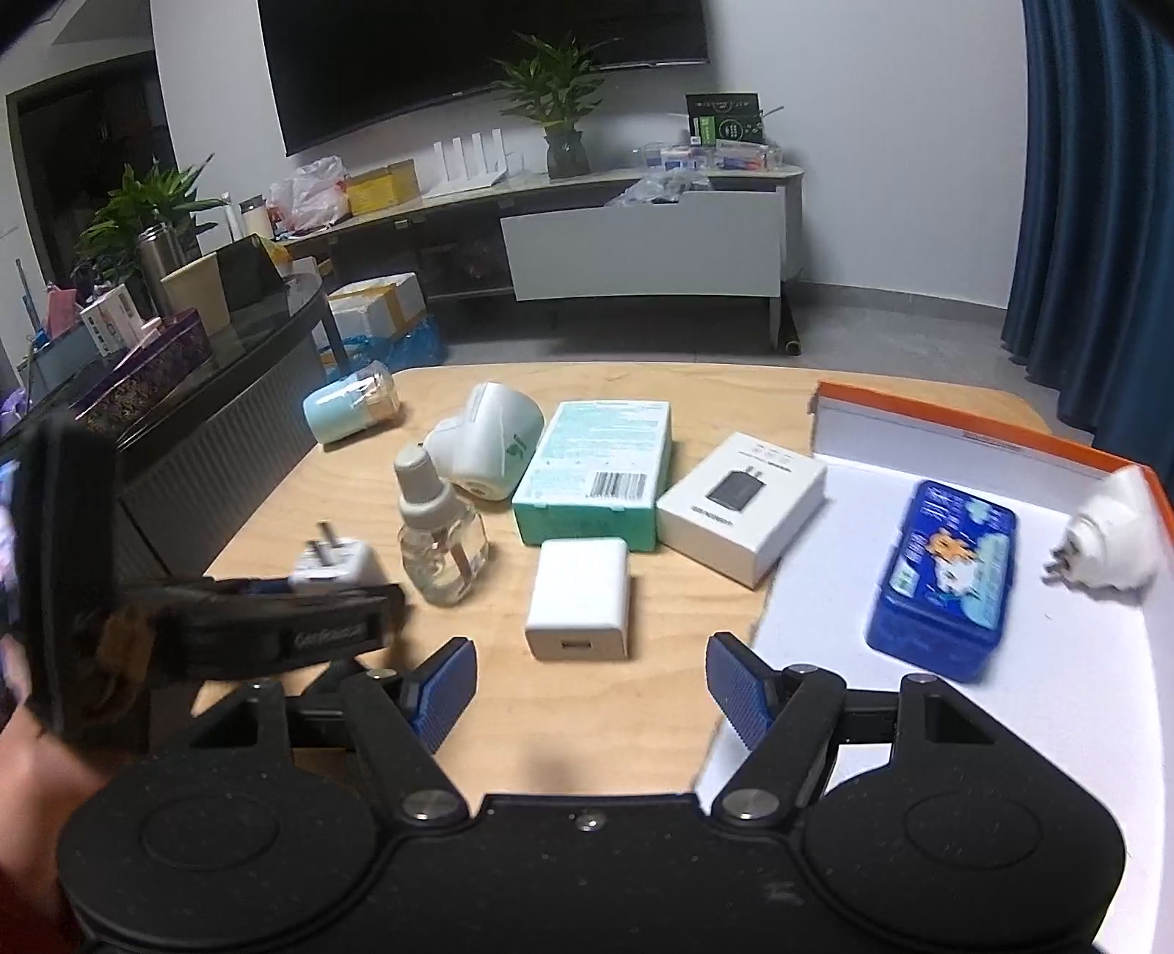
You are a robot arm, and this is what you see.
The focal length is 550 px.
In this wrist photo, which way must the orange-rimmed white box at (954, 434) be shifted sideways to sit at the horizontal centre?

left

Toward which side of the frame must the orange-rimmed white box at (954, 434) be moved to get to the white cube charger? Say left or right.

left

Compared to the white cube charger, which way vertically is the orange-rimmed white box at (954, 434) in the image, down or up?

up

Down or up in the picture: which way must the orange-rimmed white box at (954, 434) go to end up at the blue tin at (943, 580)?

down

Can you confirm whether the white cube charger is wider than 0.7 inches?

yes

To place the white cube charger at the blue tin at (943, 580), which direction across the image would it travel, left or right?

right

